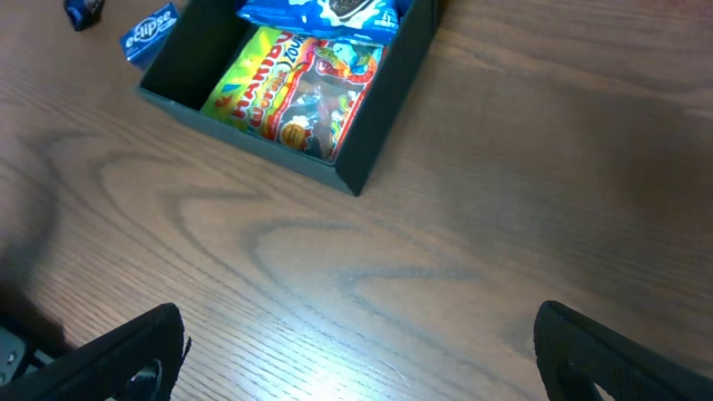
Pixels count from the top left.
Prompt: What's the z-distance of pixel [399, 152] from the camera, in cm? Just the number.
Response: 32.6

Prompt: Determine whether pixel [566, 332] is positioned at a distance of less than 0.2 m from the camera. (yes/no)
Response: Yes

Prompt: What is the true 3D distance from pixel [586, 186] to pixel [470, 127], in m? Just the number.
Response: 0.104

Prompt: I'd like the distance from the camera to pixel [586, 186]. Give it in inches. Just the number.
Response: 11.3

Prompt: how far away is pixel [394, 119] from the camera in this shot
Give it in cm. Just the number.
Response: 33.4

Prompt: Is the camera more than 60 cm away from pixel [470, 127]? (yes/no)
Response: No

